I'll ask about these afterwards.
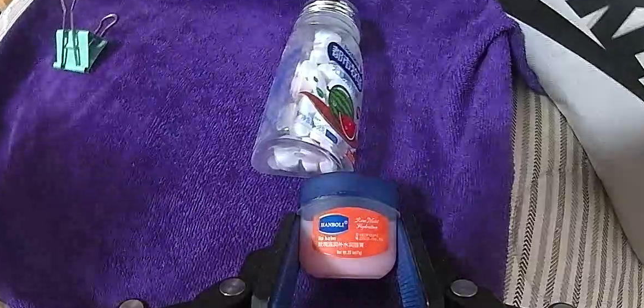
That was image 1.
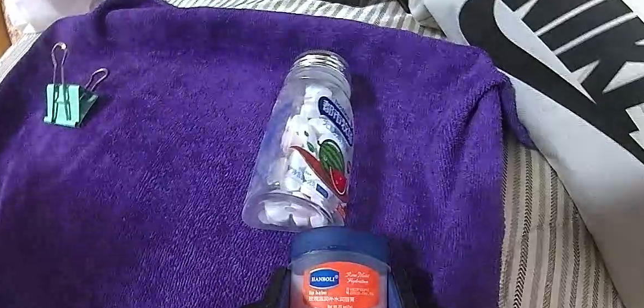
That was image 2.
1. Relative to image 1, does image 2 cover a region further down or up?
up
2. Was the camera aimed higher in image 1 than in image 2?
no
